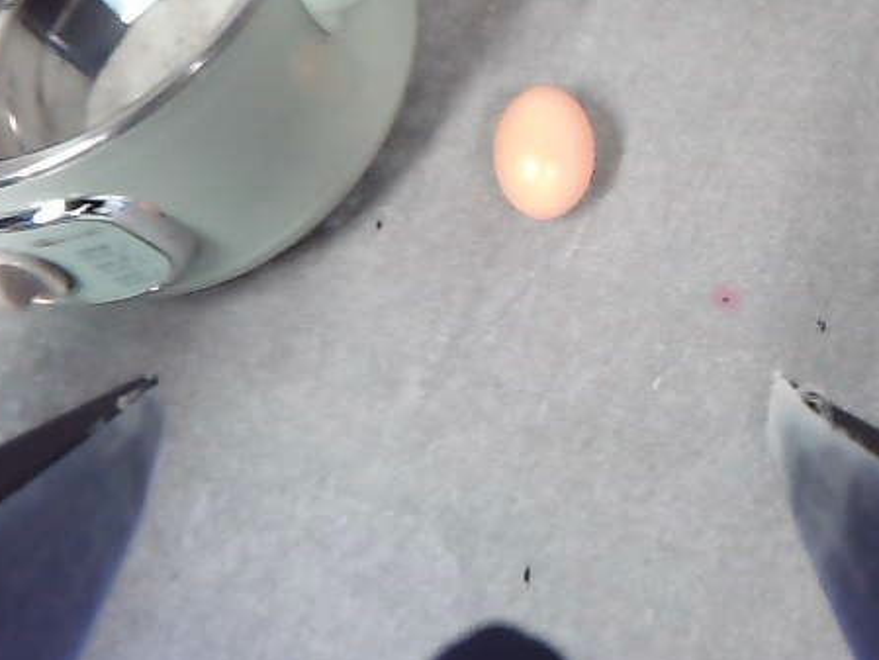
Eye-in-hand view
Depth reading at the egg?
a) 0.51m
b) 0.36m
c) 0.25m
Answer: b
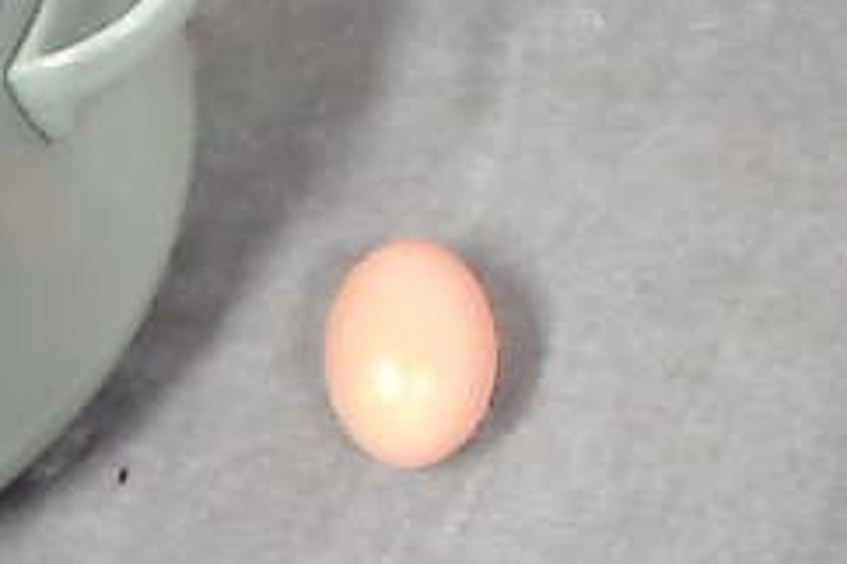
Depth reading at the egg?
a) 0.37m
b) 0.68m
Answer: a
